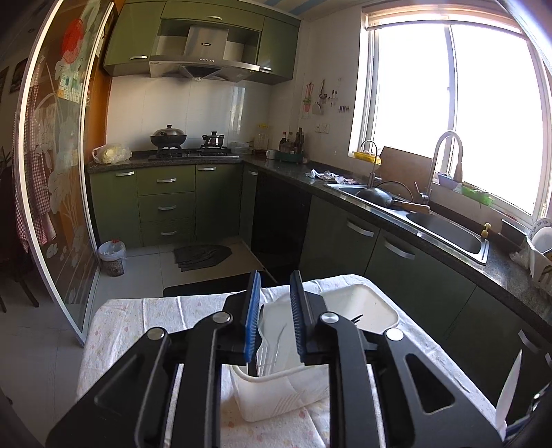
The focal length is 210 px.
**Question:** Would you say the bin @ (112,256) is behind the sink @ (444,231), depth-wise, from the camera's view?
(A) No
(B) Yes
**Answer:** B

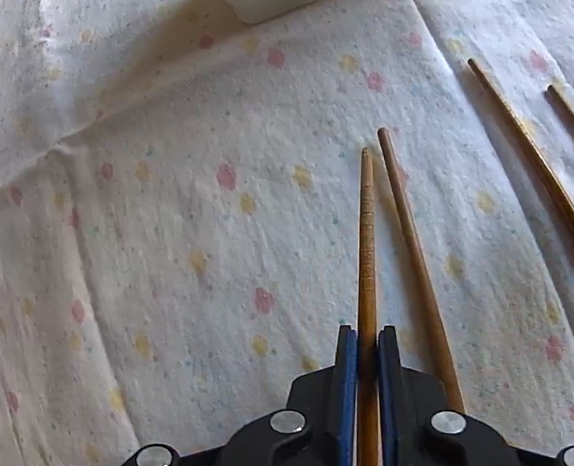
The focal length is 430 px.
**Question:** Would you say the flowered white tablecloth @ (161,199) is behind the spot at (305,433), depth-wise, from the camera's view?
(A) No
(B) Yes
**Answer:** B

